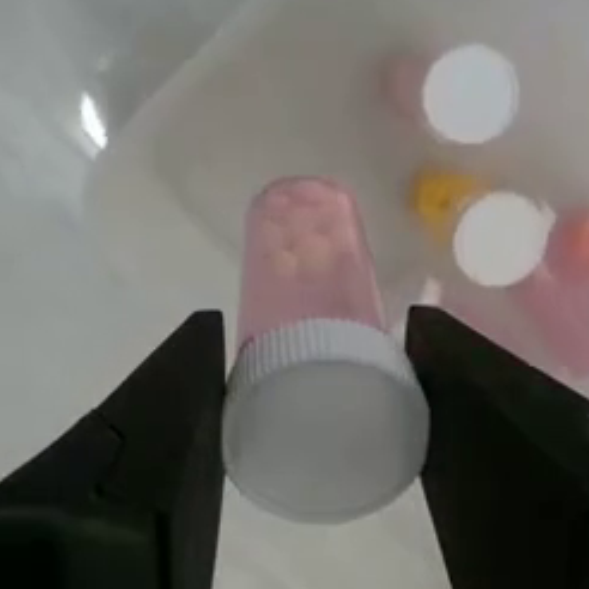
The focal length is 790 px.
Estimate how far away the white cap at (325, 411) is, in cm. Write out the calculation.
Real span ≈ 2.5 cm
Edge pixels: (325, 319), (325, 520)
Span in the image = 520 − 319 = 201 px
Depth = focal length × real span / span in the image = 790 × 2.5 / 201 = 9.8 cm
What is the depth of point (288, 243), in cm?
13.2
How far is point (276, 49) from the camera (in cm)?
27.0
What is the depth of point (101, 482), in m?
0.062
